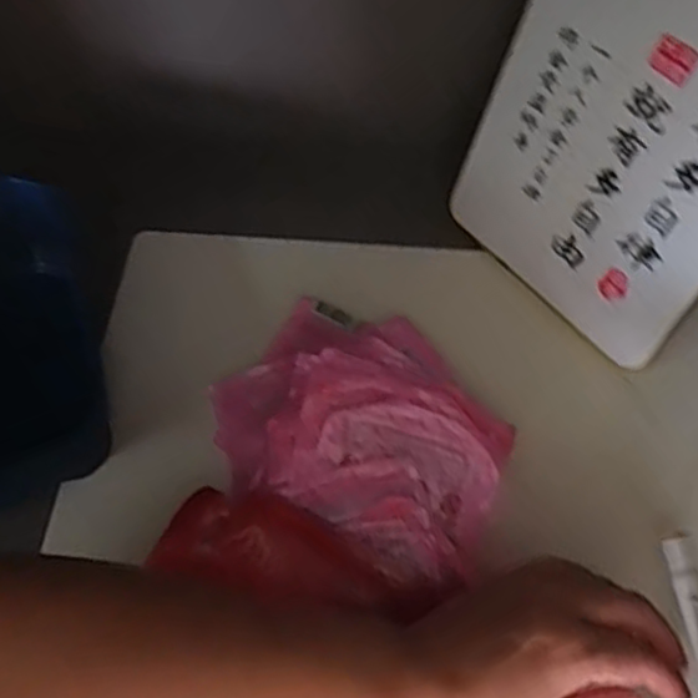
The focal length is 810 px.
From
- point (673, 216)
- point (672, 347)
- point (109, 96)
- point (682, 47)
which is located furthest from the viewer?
point (109, 96)

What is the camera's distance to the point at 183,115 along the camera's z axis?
0.690m

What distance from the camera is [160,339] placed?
63.5cm

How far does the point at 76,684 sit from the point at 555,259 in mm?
396

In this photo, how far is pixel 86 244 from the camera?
2.070 feet

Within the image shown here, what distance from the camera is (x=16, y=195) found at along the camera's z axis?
1.868ft

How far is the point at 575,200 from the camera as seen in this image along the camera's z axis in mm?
533

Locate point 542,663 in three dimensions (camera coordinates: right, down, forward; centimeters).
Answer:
(8.7, 14.0, 37.1)

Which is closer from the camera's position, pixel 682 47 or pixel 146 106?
pixel 682 47

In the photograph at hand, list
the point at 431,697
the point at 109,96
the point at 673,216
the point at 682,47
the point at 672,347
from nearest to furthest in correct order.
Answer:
the point at 431,697, the point at 682,47, the point at 673,216, the point at 672,347, the point at 109,96

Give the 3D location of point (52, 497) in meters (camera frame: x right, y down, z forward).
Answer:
(-0.197, 0.098, 0.558)

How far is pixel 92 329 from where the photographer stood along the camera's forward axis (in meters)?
0.679

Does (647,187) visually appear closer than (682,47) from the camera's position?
No

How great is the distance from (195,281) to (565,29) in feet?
1.082

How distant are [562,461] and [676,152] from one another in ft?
0.787

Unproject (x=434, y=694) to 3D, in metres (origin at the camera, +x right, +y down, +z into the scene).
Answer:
(0.039, 0.155, 0.379)

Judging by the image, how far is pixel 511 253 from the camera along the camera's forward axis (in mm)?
599

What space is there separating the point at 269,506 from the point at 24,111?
0.355m

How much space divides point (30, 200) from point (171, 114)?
16.2 cm

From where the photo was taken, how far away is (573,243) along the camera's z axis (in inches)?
21.66

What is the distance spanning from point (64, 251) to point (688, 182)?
1.467 ft

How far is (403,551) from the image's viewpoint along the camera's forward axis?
19.67 inches
